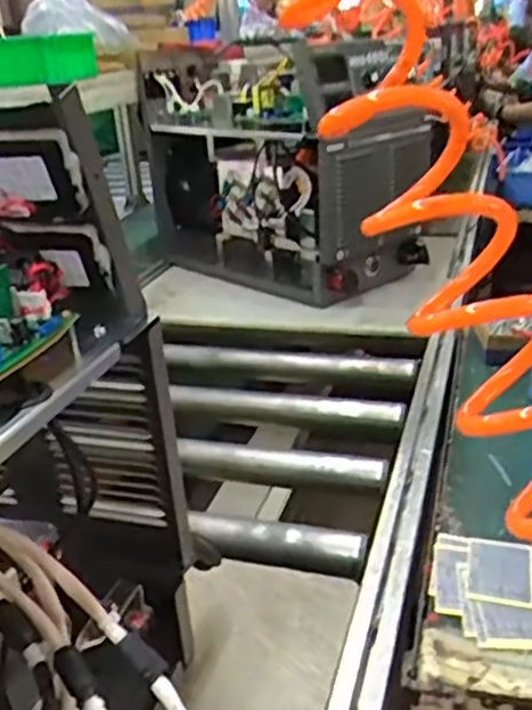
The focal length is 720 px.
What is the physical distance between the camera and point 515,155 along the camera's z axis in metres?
2.327

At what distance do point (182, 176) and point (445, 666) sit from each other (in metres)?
1.323

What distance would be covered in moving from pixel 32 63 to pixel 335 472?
87.8 cm

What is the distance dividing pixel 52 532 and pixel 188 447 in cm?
39.5

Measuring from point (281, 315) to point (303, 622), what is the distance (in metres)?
0.833

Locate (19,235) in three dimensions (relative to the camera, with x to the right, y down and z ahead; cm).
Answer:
(-14.9, -7.2, 44.3)

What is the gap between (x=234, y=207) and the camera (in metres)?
1.579

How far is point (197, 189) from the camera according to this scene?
1650mm

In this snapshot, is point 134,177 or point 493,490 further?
point 134,177

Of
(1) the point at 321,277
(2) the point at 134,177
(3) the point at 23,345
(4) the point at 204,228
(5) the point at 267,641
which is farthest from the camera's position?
(2) the point at 134,177

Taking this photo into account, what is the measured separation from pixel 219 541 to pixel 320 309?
0.676 metres

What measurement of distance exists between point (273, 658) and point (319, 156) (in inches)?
35.78

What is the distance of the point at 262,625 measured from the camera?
62.1cm

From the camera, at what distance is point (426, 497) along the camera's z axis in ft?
2.524

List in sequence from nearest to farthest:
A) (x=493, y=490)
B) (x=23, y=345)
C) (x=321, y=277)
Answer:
(x=23, y=345) < (x=493, y=490) < (x=321, y=277)

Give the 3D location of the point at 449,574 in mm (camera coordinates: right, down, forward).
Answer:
(163, 195, 632)

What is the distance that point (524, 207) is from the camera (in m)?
2.142

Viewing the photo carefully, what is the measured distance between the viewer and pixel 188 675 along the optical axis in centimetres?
56.9

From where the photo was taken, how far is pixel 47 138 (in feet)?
1.311

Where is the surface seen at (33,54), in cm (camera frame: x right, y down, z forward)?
(-39.2, -50.6, 125.7)

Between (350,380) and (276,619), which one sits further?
(350,380)

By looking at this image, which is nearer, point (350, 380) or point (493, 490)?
point (493, 490)

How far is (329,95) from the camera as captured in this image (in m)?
1.294
